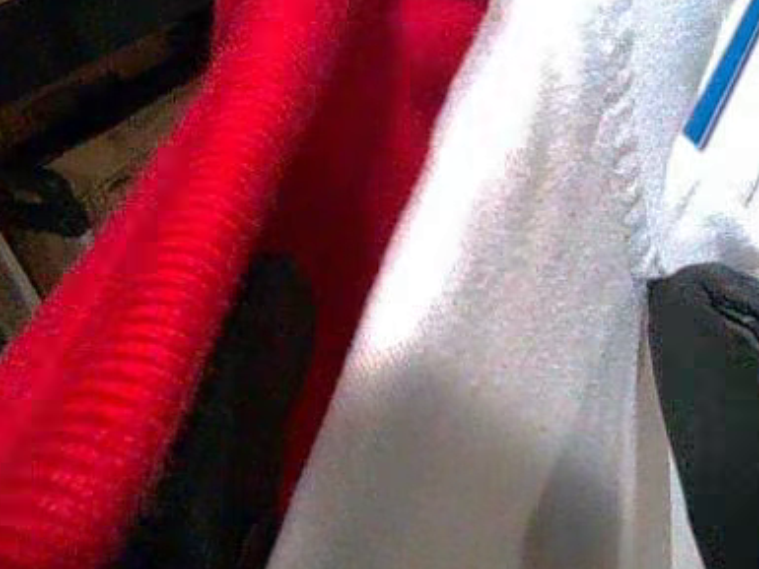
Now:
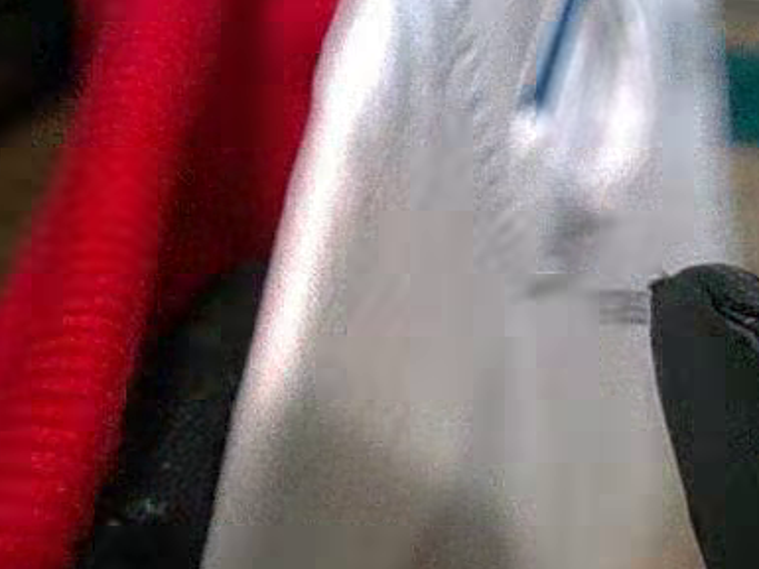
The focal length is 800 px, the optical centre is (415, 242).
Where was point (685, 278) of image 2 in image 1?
on the gripper
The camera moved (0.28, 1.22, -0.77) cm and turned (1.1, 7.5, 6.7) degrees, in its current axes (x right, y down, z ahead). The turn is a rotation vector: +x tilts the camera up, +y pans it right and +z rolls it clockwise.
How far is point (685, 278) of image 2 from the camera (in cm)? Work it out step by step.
Match in image 1: it moves with the camera, so can't triangulate
Depth by eye ≈ 9.2 cm
